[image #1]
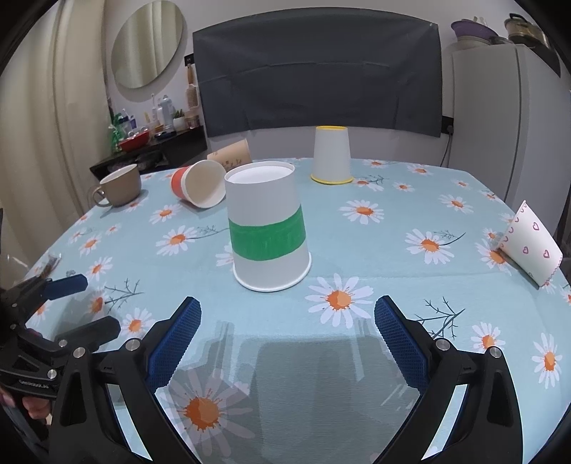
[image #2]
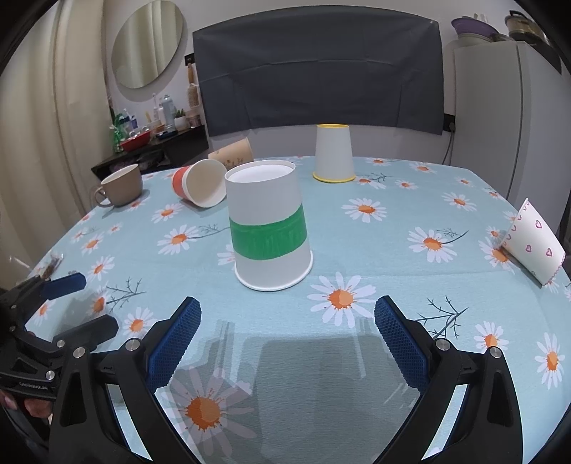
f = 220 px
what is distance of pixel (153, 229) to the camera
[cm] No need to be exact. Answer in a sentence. Its depth is about 28 cm.
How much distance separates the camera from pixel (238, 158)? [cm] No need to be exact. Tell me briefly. Roughly 40 cm.
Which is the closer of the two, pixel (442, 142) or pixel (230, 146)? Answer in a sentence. Pixel (230, 146) is nearer the lens.
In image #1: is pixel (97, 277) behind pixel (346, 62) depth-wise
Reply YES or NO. NO
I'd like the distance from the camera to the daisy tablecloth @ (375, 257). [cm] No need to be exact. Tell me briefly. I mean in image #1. Close to 20 cm.
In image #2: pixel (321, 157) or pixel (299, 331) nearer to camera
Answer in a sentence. It looks like pixel (299, 331) is nearer.
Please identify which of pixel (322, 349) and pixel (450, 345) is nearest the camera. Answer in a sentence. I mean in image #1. Pixel (450, 345) is closer to the camera.
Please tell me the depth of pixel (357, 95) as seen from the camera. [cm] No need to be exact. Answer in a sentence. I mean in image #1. I'd say 77 cm.
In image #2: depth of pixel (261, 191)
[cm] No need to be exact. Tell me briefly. Maybe 14 cm.
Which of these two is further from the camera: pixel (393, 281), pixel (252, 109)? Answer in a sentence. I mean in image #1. Pixel (252, 109) is the more distant one.
